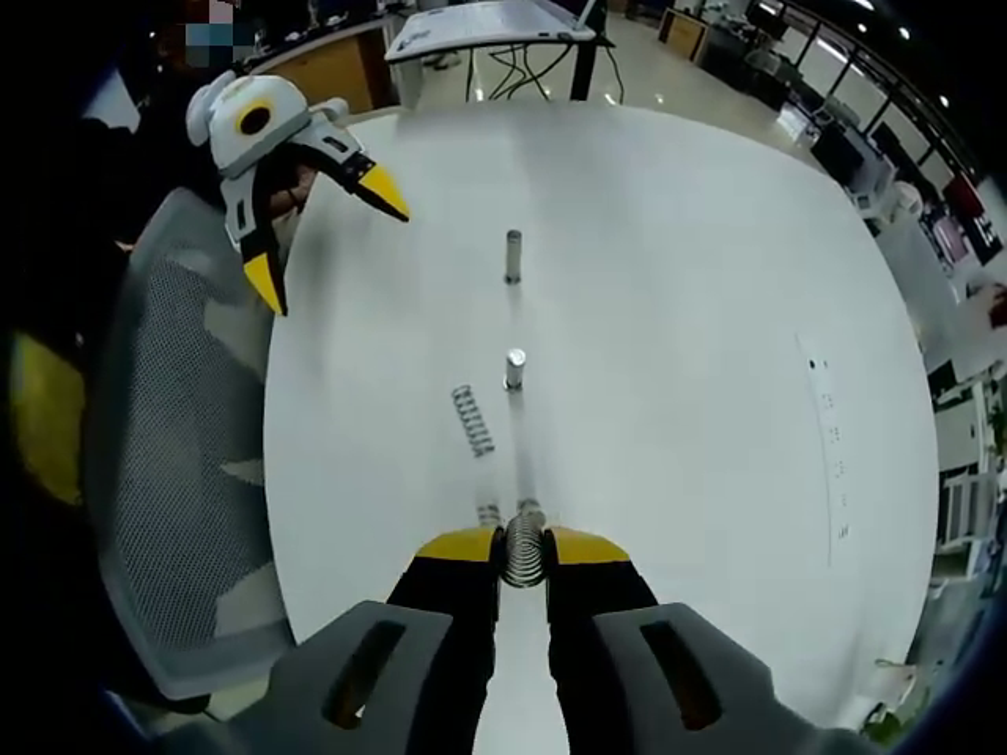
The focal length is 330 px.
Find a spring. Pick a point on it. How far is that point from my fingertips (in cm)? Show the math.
Where the fingertips would meet: at (526, 536), depth ≈ 12.5 cm
Spring: at (480, 441), depth ≈ 24.2 cm
Ahead = object depth - fingertip depth = 24.2 - 12.5 = 11.7 cm
Right of the fingertips ≈ -3.0 cm
Down from the fingertips ≈ -2.0 cm
Straight-line distance = sqrt(ahead^2 + right^2 + down^2) = sqrt(11.7^2 + (-3.0)^2 + (-2.0)^2) = 12.2 cm
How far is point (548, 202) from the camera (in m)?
0.318
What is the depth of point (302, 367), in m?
0.258
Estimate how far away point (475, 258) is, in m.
0.293
